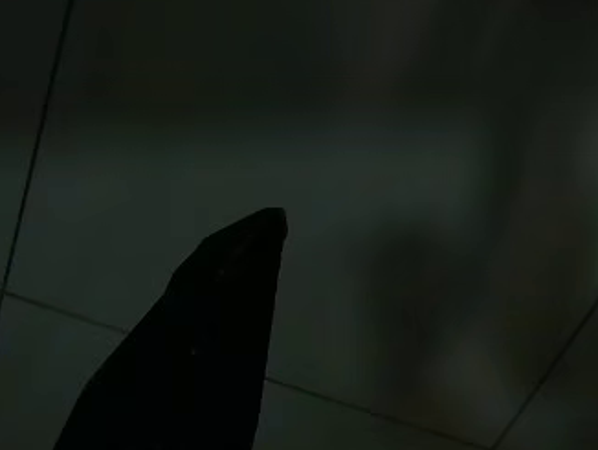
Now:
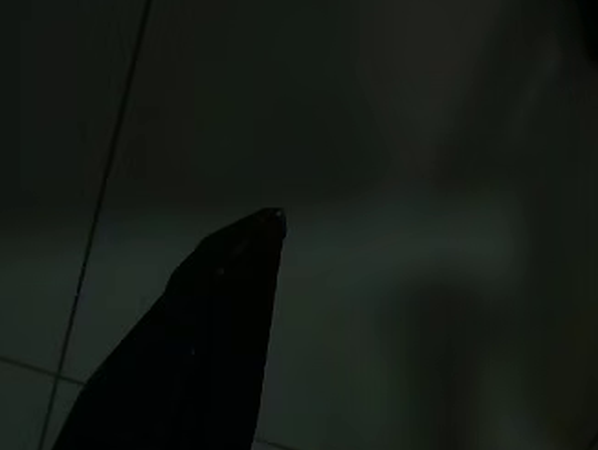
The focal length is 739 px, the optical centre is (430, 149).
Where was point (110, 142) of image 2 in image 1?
[55, 45]
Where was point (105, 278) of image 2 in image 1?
[50, 191]
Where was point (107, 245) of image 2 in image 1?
[52, 156]
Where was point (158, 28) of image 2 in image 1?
out of view
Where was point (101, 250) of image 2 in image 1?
[46, 161]
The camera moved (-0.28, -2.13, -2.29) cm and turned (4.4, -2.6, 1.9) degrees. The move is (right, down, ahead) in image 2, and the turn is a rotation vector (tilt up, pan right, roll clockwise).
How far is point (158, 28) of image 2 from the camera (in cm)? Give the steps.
In image 1: out of view, so can't triangulate
Depth ≈ 57.0 cm
